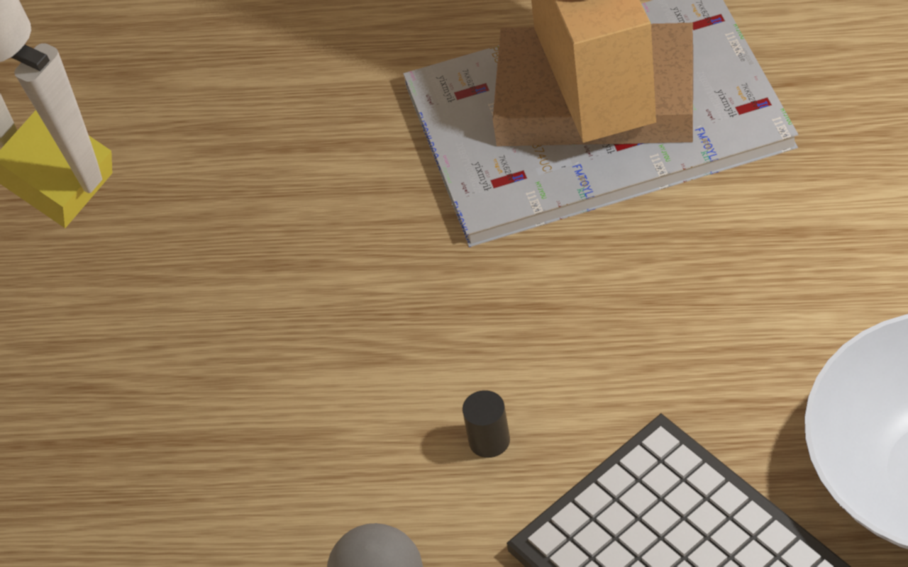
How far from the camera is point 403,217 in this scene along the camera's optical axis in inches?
54.13

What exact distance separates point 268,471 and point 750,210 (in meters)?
0.367

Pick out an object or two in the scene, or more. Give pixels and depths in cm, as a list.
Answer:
- box (600, 62): 128.4 cm
- cylinder (486, 424): 121.7 cm

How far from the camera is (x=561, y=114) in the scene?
1.357 metres

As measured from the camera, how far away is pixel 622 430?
1247mm

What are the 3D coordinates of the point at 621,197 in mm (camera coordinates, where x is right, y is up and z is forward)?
(114, 59, 1360)

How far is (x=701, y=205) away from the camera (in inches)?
53.19

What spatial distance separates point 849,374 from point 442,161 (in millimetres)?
332

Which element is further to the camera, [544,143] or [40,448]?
[544,143]

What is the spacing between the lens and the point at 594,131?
1.332 m

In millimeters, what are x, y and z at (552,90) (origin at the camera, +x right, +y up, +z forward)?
(68, 132, 1372)

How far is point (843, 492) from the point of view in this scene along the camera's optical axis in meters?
1.169

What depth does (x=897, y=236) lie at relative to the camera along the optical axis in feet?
4.316

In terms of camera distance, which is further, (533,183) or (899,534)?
(533,183)

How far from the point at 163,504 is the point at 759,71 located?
20.09 inches

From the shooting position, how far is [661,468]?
1.206 meters

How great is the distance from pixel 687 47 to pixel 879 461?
0.336 meters

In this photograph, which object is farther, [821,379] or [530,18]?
[530,18]
